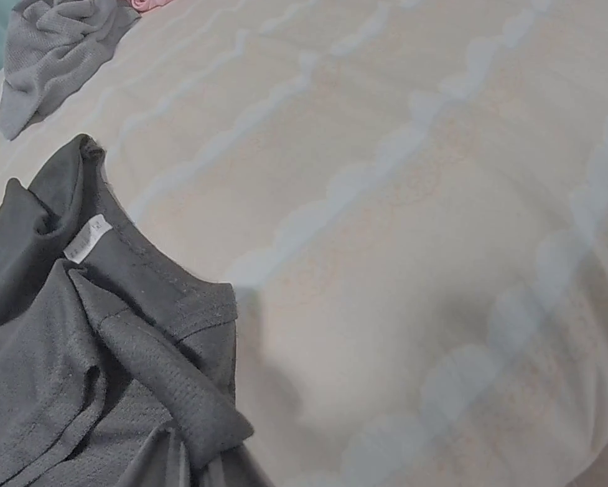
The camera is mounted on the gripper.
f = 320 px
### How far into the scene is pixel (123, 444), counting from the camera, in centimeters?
8.9 centimeters or so.

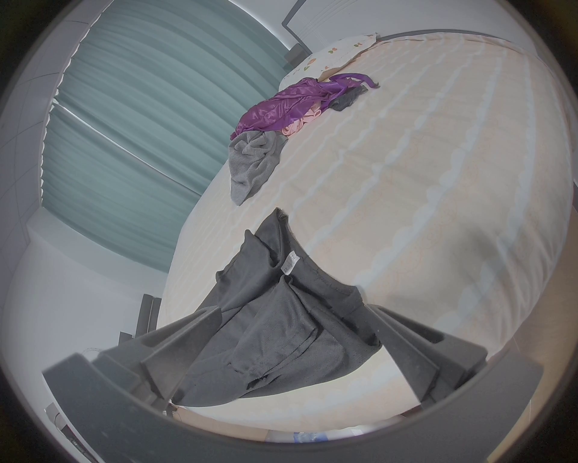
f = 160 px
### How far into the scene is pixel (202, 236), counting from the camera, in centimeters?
61.2 centimeters or so.

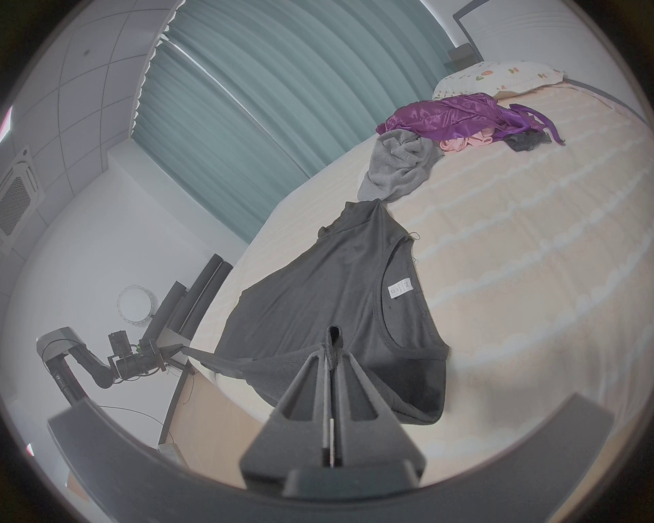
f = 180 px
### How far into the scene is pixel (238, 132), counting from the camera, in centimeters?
148.1 centimeters or so.

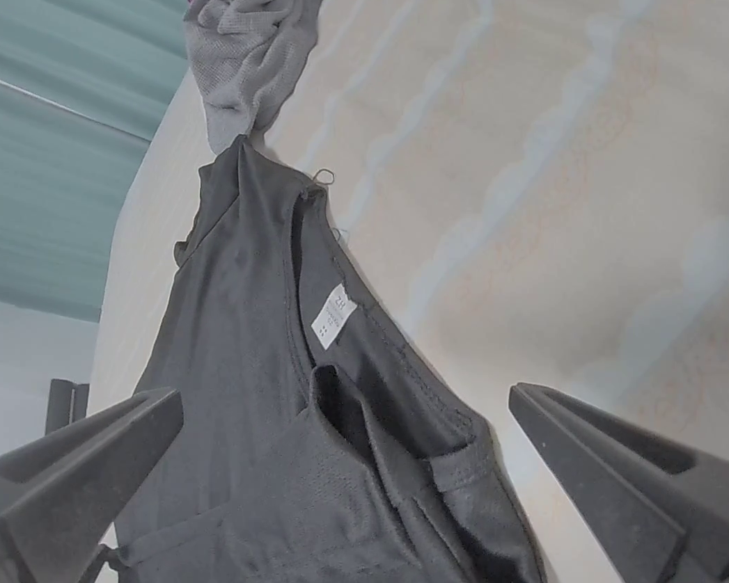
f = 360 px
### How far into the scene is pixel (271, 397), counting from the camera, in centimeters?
22.8 centimeters or so.

